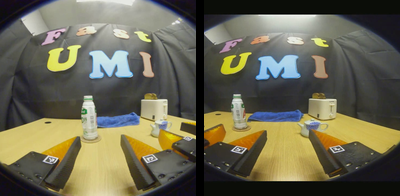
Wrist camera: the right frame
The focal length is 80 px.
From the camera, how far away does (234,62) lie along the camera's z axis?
50.5 centimetres

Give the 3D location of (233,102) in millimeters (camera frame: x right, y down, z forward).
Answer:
(-277, 17, 252)

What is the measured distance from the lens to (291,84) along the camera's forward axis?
2.209ft

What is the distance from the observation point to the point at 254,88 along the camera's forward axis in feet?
1.944

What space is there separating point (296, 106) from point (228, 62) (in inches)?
33.60

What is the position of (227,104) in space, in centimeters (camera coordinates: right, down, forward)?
(-69.2, 5.6, 53.4)

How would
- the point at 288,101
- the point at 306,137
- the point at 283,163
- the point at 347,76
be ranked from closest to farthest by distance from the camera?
1. the point at 283,163
2. the point at 306,137
3. the point at 288,101
4. the point at 347,76

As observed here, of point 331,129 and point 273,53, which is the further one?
point 273,53

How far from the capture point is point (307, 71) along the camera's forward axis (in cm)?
70.7

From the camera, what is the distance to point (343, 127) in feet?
1.283

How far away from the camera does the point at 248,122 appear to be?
1.285 ft

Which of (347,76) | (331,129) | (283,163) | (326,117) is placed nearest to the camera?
(283,163)

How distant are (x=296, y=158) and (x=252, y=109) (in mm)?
620

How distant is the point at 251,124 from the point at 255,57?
0.654m

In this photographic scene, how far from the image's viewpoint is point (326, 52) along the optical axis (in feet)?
2.521

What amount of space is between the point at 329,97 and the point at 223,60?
47.10 inches

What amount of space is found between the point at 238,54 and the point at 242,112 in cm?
72.3

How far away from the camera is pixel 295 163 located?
0.132 meters

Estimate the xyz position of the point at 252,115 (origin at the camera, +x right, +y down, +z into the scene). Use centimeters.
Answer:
(-31.5, 12.3, 45.4)

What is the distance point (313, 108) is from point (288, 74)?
0.372 m

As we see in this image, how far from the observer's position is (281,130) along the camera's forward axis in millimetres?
342

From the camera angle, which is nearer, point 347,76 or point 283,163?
point 283,163

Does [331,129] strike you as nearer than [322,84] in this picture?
Yes
